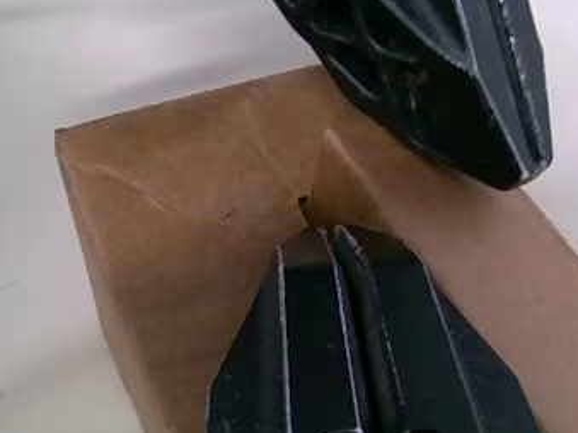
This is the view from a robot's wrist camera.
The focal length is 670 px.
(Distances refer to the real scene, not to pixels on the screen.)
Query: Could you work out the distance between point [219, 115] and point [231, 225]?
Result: ~2cm
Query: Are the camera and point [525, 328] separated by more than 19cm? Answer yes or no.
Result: No
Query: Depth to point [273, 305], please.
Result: ~7cm
